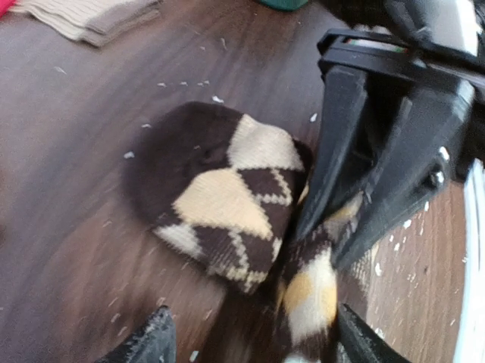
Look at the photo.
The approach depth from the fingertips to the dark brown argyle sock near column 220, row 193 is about 3 cm.
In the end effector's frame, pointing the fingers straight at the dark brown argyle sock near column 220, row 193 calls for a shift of 1 cm left and 4 cm up.
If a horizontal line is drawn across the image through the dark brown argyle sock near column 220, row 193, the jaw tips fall below it.
